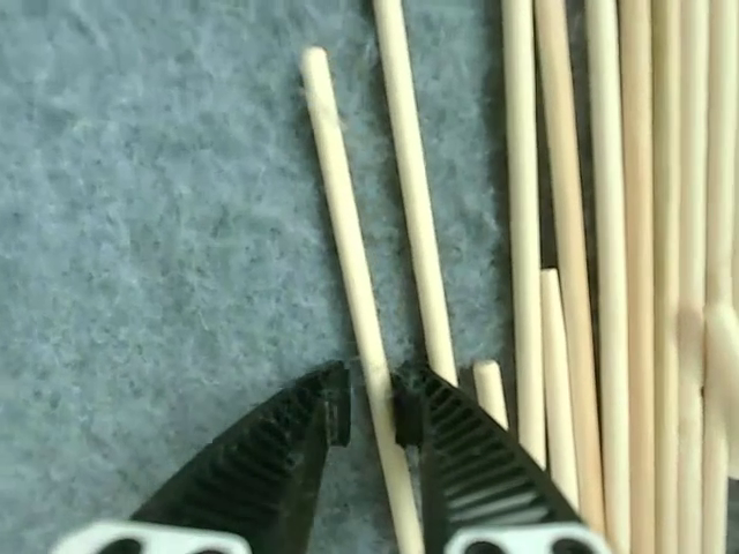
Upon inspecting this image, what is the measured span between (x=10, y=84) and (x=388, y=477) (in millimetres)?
117

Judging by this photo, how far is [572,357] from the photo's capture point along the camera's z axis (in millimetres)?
117

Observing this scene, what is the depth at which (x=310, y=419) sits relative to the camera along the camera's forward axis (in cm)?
10.1

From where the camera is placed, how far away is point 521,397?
118mm

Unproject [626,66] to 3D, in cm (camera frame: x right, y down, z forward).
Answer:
(5.0, -4.3, 10.7)

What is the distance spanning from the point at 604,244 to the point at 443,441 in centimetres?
5.5

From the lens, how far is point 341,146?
109 mm

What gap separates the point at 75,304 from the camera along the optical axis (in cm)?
11.5

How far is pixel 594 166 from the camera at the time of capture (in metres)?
0.111

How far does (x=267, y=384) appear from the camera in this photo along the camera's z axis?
0.118 meters

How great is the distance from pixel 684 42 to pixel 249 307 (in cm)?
10.6

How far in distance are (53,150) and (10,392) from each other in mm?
55

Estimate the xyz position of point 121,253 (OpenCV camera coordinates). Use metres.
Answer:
(-0.057, -0.005, 0.113)

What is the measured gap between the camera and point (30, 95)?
0.354 ft

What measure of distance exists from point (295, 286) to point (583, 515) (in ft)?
0.282

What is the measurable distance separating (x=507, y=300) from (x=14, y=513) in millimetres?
125

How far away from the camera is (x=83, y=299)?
4.51 inches

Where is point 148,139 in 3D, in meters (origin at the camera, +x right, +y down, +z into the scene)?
(-0.049, -0.029, 0.110)
